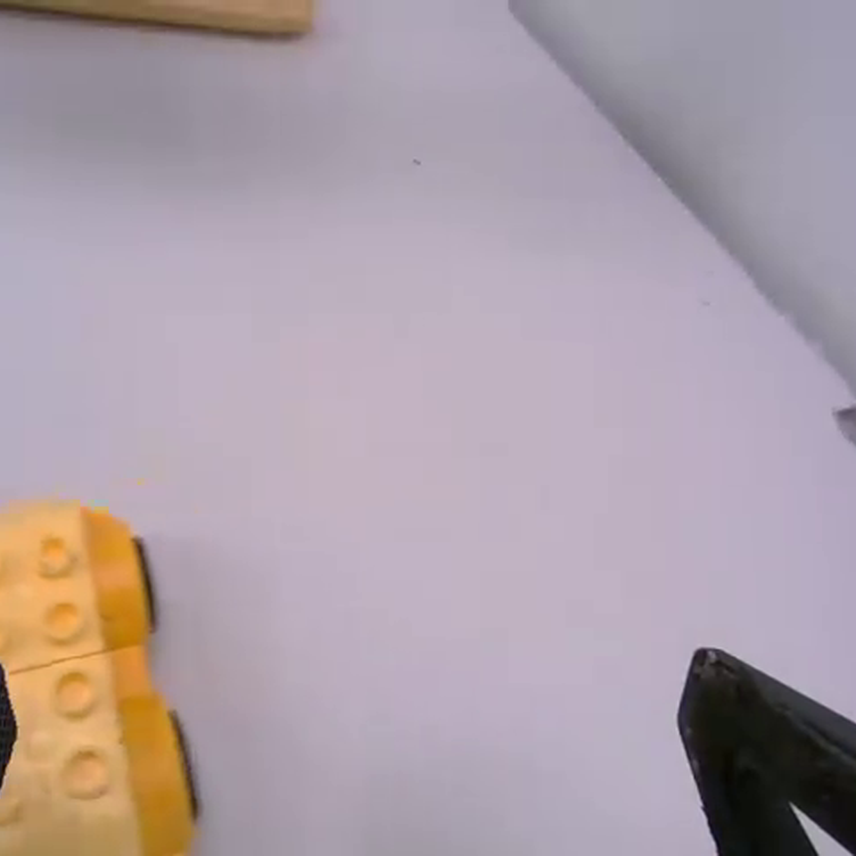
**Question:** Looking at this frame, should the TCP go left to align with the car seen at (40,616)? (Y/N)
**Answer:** Y

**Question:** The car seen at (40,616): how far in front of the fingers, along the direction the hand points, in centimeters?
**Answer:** ~4.9 centimeters

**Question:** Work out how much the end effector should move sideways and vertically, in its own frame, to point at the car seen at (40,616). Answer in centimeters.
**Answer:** left 6.6 centimeters and down 2.9 centimeters

